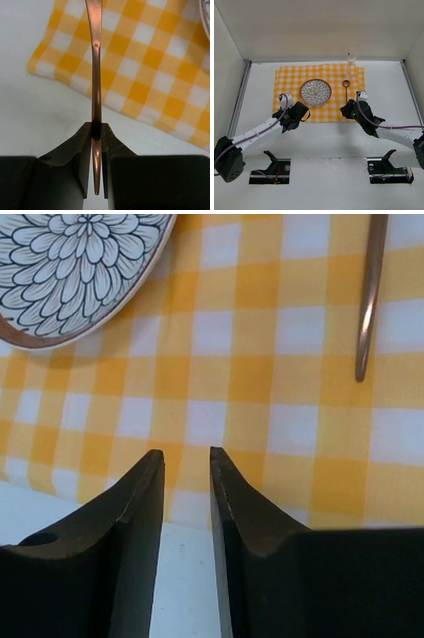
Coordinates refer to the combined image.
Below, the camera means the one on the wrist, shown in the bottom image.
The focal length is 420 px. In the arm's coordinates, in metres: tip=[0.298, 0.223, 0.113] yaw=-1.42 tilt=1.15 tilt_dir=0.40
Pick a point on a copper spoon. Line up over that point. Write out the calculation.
Copper spoon: pixel (373, 262)
Going straight down, the gripper lands at: (270, 469)
Gap right in the picture ≈ 0.059 m
Gap up in the picture ≈ 0.098 m
Picture right, in the arm's axes = (cos(yaw), sin(yaw)) = (cos(-1.42), sin(-1.42)) = (0.150, -0.989)
Picture up, in the arm's axes = (-sin(yaw), cos(yaw)) = (0.989, 0.150)
Move = gap right · picture right + gap up · picture up = 0.059 · (0.150, -0.989) + 0.098 · (0.989, 0.150) = (0.106, -0.044) m
Goal = tip + move = (0.298, 0.223) + (0.106, -0.044) = (0.404, 0.179) m
Length of the move = √(0.106² + (-0.044)²) = 0.115 m
Lined up before the move (within 0.02 m)? 0.115 ≥ 0.02, so no
